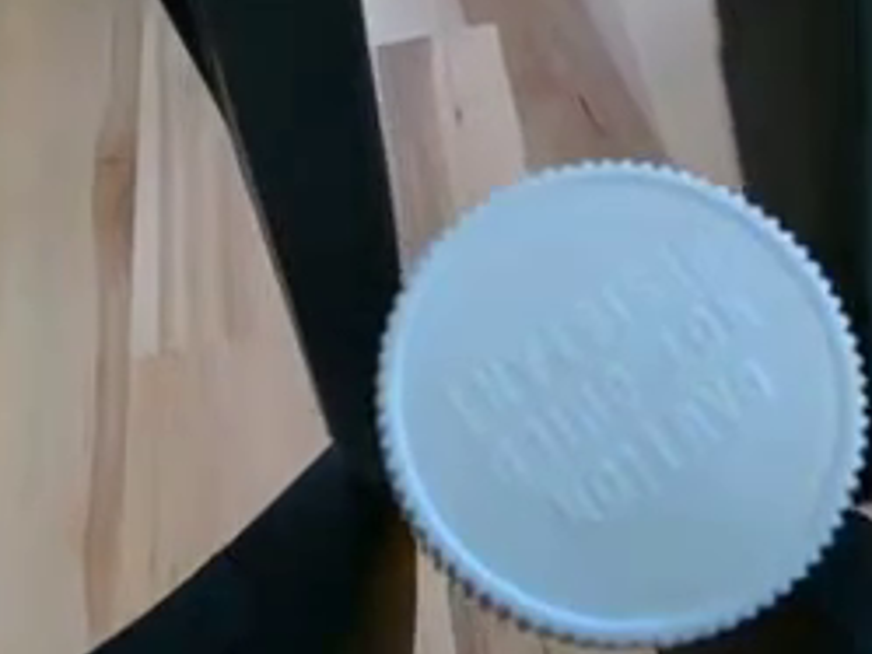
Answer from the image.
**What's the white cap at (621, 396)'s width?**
2.9 centimetres

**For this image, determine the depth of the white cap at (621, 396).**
6.8 centimetres

